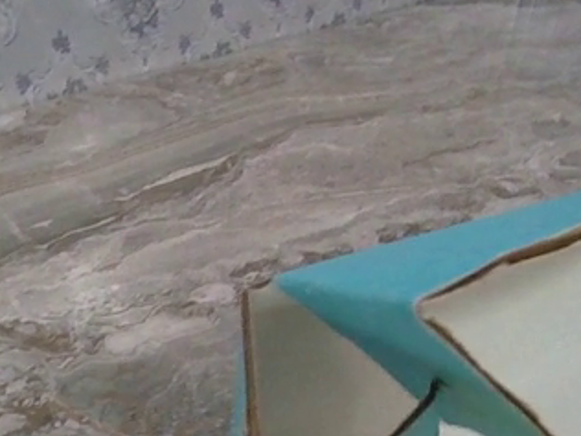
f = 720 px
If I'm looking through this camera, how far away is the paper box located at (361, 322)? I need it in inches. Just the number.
2.9
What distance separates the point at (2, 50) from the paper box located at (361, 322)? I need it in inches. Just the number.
16.0
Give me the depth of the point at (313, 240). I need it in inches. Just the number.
12.4
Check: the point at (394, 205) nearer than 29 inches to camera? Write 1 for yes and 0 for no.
1
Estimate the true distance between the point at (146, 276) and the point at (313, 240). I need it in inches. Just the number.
2.9
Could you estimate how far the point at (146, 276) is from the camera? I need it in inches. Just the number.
11.4
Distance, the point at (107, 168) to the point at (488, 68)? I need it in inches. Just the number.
10.6
